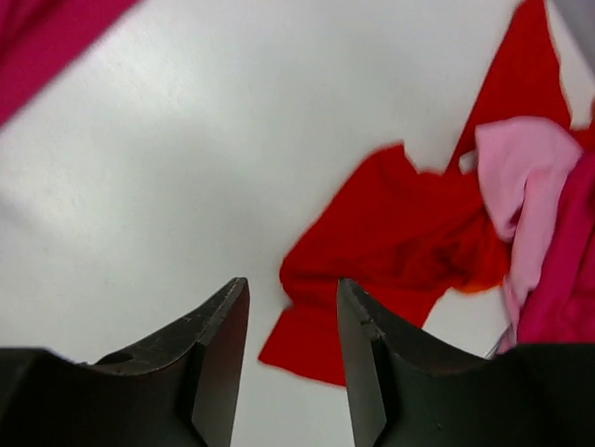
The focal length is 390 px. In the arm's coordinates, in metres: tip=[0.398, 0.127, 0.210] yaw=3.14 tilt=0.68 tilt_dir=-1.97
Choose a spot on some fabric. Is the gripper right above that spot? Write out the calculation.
Fabric: at (30, 35)
Going straight down, the gripper lands at: (224, 203)
Offset right in the image ~ -0.129 m
Offset up in the image ~ 0.128 m
Image right, in the arm's axes = (cos(yaw), sin(yaw)) = (cos(3.14), sin(3.14)) = (-1.000, 0.002)
Image up, in the arm's axes = (-sin(yaw), cos(yaw)) = (-0.002, -1.000)
Move = offset right * image right + offset up * image up = -0.129 * (-1.000, 0.002) + 0.128 * (-0.002, -1.000) = (0.129, -0.128) m
Goal = tip + move = (0.398, 0.127) + (0.129, -0.128) = (0.527, -0.001) m
Distance to move = sqrt(0.129**2 + (-0.128)**2) = 0.182 m
Lined up (within 0.02 m)? 0.182 >= 0.02, so no
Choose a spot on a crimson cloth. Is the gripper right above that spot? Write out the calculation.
Crimson cloth: at (400, 230)
Going straight down, the gripper lands at: (224, 203)
Offset right in the image ~ 0.155 m
Offset up in the image ~ -0.029 m
Image right, in the arm's axes = (cos(yaw), sin(yaw)) = (cos(3.14), sin(3.14)) = (-1.000, 0.002)
Image up, in the arm's axes = (-sin(yaw), cos(yaw)) = (-0.002, -1.000)
Move = offset right * image right + offset up * image up = 0.155 * (-1.000, 0.002) + (-0.029) * (-0.002, -1.000) = (-0.155, 0.029) m
Goal = tip + move = (0.398, 0.127) + (-0.155, 0.029) = (0.243, 0.156) m
Distance to move = sqrt((-0.155)**2 + 0.029**2) = 0.158 m
Lined up (within 0.02 m)? 0.158 >= 0.02, so no
